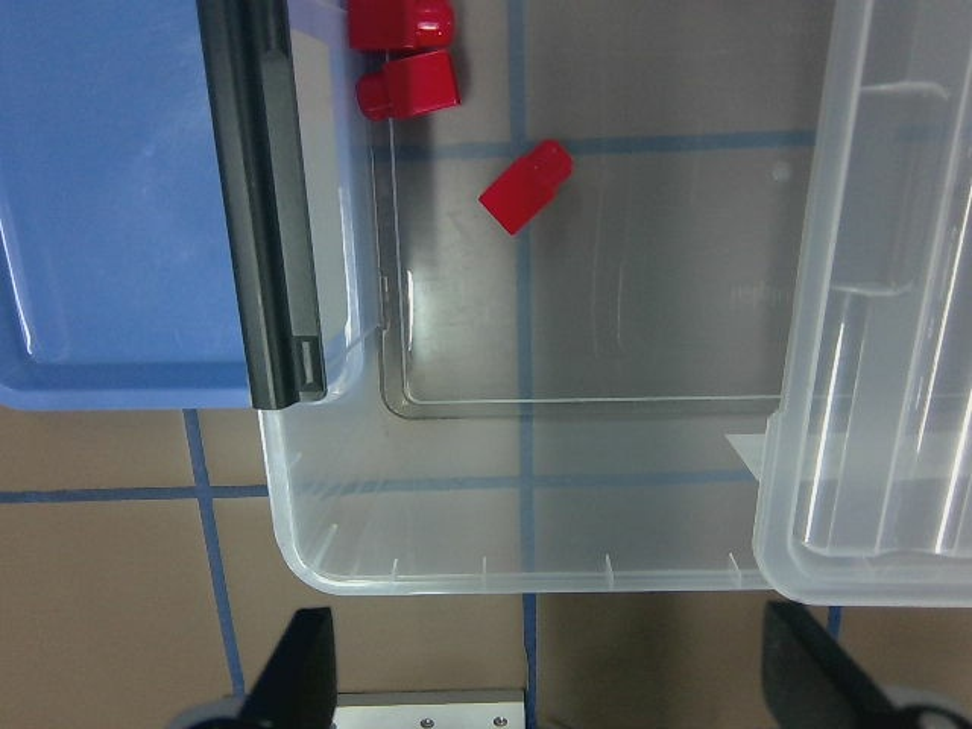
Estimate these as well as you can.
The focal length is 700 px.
width (the block near column 527, row 184):
32 millimeters
